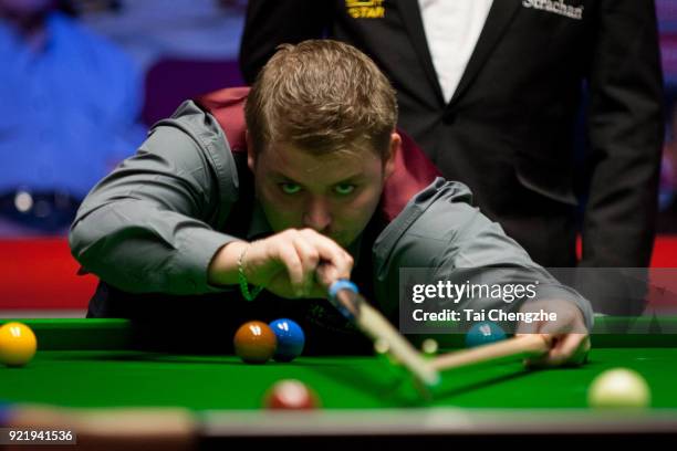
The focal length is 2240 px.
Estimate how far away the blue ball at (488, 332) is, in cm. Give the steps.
Edge pixels: (464, 341), (505, 332)
Real size: about 8.7 cm
Size in the image = sqrt((505 - 464)^2 + (341 - 332)^2) = 42 px
Distance from the camera = focal length * real size / size in the image = 2240 * 8.7 / 42 = 464.0 cm
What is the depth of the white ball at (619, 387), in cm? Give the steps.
Edge pixels: (587, 392), (650, 391)
Real size: about 9.0 cm
Size in the image = sqrt((650 - 587)^2 + (392 - 391)^2) = 63 px
Distance from the camera = focal length * real size / size in the image = 2240 * 9.0 / 63 = 320.0 cm
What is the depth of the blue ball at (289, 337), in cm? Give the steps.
Edge pixels: (286, 318), (286, 362)
Real size: about 9.0 cm
Size in the image = 362 - 318 = 44 px
Distance from the camera = focal length * real size / size in the image = 2240 * 9.0 / 44 = 458.2 cm
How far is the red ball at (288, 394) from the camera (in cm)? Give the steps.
Edge pixels: (264, 402), (318, 402)
Real size: about 7.1 cm
Size in the image = 318 - 264 = 54 px
Distance from the camera = focal length * real size / size in the image = 2240 * 7.1 / 54 = 294.5 cm
